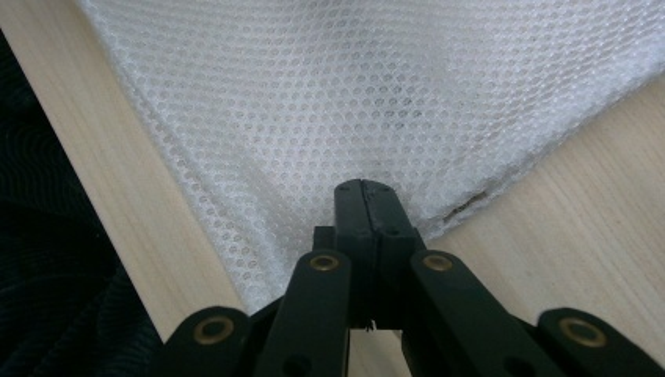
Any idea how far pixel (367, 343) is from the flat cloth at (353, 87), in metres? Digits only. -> 0.086
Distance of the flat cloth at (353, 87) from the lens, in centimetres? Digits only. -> 12.0
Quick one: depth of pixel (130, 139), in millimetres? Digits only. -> 125
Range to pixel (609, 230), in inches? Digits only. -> 4.3
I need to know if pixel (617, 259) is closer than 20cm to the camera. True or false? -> true
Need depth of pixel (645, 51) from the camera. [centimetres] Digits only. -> 11.1
